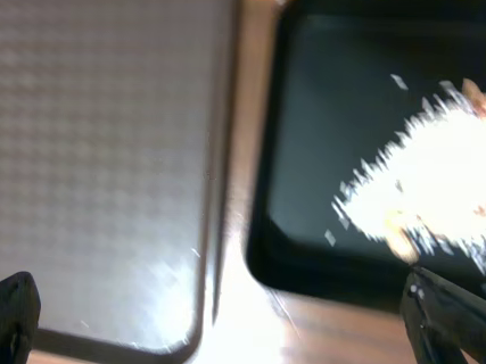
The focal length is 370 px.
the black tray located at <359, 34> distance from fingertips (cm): 21.3
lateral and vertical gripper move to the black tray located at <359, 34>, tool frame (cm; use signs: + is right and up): (9.5, 5.1)
